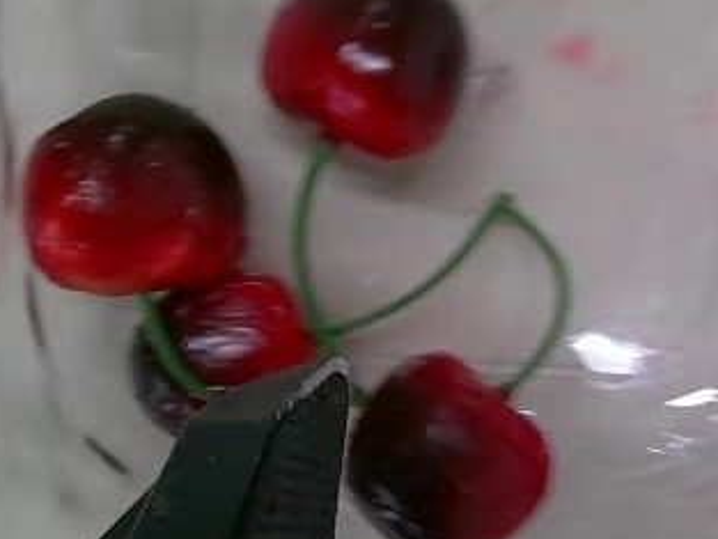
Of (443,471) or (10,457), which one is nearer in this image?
(443,471)

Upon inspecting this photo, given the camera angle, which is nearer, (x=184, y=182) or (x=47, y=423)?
(x=184, y=182)

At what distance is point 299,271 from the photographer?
0.528 ft

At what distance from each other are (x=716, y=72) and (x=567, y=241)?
0.04 metres

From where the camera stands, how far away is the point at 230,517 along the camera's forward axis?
6.7 cm

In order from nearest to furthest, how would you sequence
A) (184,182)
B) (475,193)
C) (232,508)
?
(232,508), (184,182), (475,193)

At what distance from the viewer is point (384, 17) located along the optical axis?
0.13 m

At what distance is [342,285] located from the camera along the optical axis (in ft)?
0.54

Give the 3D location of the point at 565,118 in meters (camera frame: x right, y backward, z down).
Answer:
(0.038, -0.162, -0.028)

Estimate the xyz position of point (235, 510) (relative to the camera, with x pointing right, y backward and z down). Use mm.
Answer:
(-9, -68, 18)

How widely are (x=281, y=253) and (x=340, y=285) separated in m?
0.01

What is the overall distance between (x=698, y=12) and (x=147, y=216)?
0.340 ft

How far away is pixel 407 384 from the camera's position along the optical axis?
138 mm

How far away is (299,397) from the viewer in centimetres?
8.5

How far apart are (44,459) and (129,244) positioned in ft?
0.19

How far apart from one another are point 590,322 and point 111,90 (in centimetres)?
9.5

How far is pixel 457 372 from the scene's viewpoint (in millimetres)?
140

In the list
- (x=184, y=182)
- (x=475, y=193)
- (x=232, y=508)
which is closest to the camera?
(x=232, y=508)

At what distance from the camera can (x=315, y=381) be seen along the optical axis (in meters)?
0.10

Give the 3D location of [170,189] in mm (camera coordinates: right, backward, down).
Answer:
(-26, -130, -11)

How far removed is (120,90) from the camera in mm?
157

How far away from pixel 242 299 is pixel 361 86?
0.126ft
